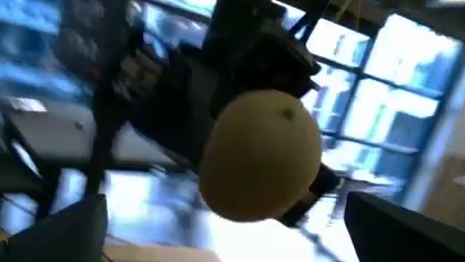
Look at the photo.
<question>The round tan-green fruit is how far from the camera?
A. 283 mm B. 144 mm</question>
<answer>B</answer>
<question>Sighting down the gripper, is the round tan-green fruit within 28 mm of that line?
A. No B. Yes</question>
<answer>B</answer>
